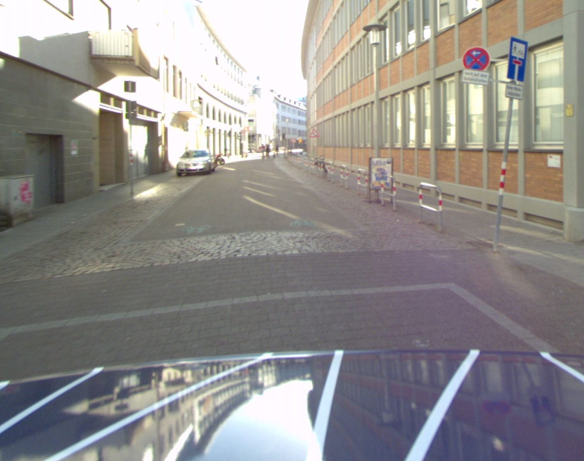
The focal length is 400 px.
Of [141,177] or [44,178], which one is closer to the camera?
[44,178]

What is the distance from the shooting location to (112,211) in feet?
38.8

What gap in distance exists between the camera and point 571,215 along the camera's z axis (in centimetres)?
614

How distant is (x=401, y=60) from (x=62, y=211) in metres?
11.1

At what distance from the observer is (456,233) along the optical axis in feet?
25.7

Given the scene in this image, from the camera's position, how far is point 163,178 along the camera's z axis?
2196 cm

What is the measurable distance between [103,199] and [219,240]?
8.09 meters

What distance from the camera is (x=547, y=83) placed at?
651 centimetres

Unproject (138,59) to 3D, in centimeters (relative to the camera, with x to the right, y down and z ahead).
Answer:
(-497, -560, 1296)

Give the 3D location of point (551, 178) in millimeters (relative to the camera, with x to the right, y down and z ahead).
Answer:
(4619, -874, 6573)

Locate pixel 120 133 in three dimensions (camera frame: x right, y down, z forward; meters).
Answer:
(-6.97, -4.09, 17.04)

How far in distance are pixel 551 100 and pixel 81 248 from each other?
882 centimetres

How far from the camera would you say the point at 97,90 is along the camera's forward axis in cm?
1382

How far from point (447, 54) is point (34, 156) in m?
11.1

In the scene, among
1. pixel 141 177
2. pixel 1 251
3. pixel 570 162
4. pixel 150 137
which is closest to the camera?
pixel 570 162

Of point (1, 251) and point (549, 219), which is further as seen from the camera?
point (1, 251)

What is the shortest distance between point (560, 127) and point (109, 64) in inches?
512

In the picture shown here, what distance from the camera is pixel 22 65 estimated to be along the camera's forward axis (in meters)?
9.34

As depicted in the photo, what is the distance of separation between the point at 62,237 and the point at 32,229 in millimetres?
1102

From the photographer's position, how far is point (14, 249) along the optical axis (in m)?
7.93

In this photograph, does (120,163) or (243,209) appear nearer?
(243,209)

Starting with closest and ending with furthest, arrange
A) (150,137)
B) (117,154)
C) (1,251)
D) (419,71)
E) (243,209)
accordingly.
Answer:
1. (1,251)
2. (243,209)
3. (419,71)
4. (117,154)
5. (150,137)

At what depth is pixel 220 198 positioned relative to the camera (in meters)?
12.8
